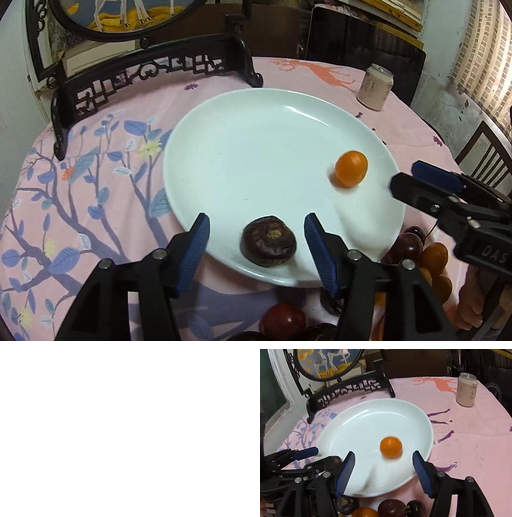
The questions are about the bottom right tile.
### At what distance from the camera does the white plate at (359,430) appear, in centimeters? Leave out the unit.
26.9

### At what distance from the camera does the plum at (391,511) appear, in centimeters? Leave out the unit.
10.2

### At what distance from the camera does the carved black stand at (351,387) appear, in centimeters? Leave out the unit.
41.7

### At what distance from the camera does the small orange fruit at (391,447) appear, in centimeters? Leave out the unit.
17.3

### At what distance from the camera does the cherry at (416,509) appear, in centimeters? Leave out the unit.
10.2

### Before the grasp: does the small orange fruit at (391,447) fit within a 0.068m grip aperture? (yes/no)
yes

